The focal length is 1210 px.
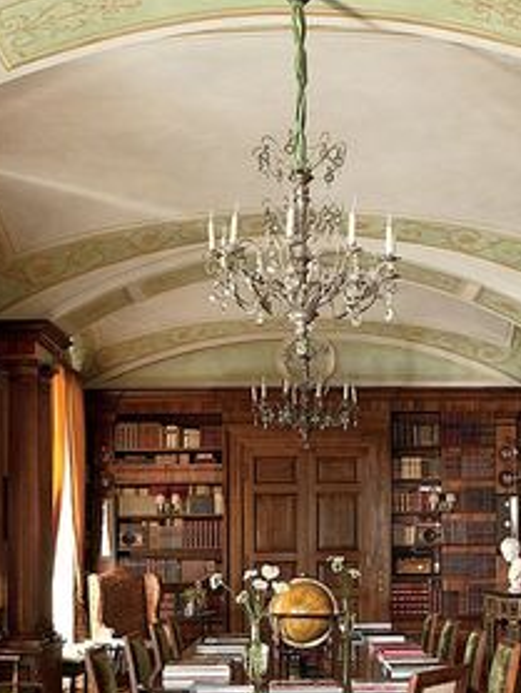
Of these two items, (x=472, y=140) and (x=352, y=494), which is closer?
(x=472, y=140)

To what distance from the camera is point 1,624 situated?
929 cm

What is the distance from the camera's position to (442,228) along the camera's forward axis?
9312mm

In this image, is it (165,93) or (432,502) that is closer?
(165,93)

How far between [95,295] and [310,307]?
14.5 feet

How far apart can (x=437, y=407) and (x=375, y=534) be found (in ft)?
5.25

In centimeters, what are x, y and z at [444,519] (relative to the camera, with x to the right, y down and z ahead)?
(207, 195, 1338)

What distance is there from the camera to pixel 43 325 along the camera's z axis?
969 centimetres

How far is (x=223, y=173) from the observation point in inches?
327

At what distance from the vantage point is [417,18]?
18.5 ft

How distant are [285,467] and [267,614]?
7.94 m

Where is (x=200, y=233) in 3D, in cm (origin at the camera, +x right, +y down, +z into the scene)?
(-46, -87, 949)

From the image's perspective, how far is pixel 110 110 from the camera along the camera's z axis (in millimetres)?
7229

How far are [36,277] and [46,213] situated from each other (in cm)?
84

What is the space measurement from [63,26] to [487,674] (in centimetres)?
382

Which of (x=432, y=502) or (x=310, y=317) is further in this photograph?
(x=432, y=502)

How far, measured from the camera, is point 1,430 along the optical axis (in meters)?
9.63

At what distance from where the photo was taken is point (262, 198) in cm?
885

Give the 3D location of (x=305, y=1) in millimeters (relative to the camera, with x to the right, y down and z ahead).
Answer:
(202, -1519, 5511)

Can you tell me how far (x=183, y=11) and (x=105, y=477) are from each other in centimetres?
851

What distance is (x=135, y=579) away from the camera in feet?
40.4

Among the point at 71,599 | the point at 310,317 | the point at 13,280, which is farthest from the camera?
the point at 71,599

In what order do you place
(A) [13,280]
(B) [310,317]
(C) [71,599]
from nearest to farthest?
1. (B) [310,317]
2. (A) [13,280]
3. (C) [71,599]
